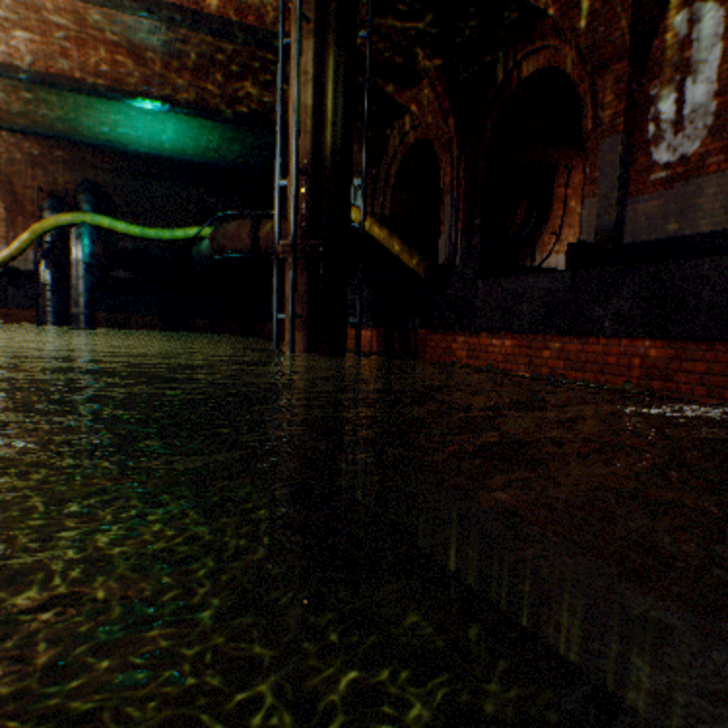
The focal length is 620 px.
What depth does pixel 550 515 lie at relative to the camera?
680 cm

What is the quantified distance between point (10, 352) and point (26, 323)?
1.07 meters

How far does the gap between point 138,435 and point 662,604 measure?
797 inches

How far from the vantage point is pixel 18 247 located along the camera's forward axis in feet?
72.1

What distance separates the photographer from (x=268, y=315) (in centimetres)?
2069

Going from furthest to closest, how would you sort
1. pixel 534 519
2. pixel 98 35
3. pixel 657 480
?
pixel 98 35 → pixel 534 519 → pixel 657 480

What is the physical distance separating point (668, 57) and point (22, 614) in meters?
12.4

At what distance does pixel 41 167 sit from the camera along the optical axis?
2440 cm

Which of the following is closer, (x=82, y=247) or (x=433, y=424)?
(x=433, y=424)

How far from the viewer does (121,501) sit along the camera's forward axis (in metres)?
16.0

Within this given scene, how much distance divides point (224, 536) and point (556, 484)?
853 centimetres

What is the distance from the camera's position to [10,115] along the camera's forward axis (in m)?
19.3

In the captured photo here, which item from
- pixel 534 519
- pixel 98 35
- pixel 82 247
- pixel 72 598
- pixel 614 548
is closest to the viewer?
pixel 614 548

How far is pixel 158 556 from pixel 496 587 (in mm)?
7031

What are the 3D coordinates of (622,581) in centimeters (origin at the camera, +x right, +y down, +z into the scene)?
(256, 216, 568)

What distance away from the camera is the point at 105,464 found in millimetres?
20287

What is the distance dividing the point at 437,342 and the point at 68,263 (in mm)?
18726

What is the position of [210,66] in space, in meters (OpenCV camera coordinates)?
(-3.18, -6.39, 14.84)

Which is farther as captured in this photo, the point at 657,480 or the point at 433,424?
the point at 433,424

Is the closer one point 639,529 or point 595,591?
point 639,529

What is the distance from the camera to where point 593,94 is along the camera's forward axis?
9544 mm

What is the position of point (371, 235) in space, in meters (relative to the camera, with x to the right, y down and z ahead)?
(0.33, -3.14, 16.12)

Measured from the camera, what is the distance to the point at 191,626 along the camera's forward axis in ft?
31.3
